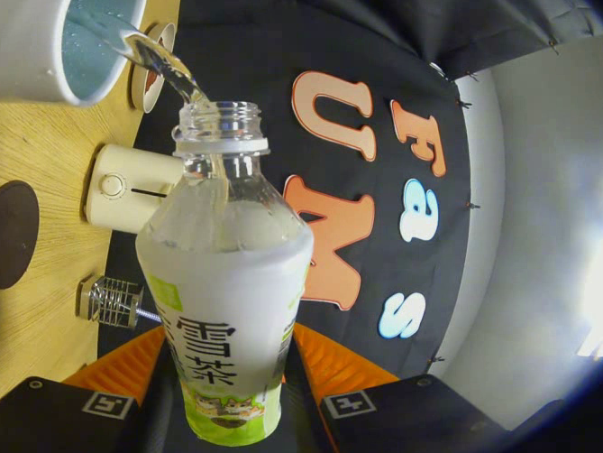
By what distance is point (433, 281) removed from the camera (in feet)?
3.292

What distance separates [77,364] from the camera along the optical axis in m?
0.333

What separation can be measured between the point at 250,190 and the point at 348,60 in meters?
0.935

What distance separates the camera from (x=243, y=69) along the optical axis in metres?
0.624

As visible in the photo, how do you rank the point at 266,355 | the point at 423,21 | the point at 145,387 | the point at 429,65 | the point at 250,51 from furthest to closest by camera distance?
the point at 429,65, the point at 423,21, the point at 250,51, the point at 266,355, the point at 145,387

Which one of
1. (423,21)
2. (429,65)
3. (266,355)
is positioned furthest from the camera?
(429,65)

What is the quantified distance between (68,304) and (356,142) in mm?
781

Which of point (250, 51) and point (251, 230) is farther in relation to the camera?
point (250, 51)

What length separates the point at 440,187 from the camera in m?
1.019

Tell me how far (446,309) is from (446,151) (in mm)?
719

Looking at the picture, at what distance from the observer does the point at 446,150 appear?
3.492 ft

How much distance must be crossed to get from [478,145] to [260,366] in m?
1.621

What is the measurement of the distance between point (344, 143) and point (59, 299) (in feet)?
2.433

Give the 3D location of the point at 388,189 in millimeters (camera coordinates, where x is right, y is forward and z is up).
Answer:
(261, 848, 120)

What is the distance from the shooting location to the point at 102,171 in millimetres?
280

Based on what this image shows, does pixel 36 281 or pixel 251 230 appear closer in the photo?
pixel 251 230

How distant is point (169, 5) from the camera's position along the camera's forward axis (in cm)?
39.5

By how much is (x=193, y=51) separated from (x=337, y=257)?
2.255 ft

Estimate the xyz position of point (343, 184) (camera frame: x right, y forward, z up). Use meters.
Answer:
(0.113, 0.757, 0.121)

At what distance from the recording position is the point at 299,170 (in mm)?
693

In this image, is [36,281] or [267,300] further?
[36,281]

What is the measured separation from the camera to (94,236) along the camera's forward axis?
369 millimetres

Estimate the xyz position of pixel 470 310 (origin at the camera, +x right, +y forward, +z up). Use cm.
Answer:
(104.1, 148.3, -58.2)
